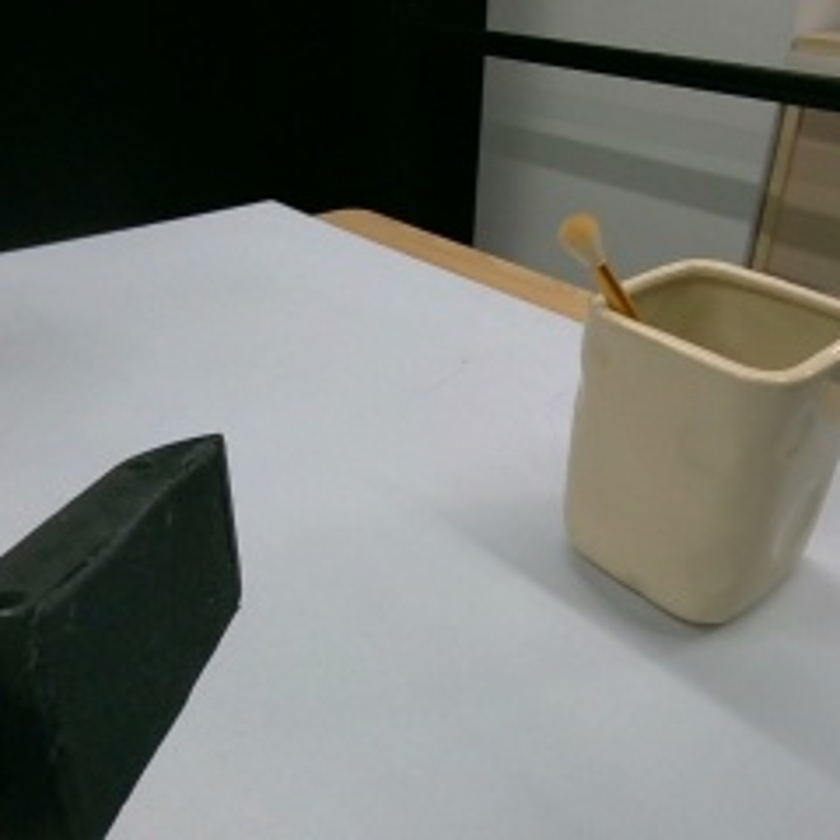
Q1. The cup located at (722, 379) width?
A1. 9.3 cm.

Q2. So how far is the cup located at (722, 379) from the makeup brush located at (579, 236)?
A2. 6.3 cm.

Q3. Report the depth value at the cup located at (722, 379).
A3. 22.2 cm.

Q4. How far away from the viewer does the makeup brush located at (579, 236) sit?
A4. 23.8 cm.

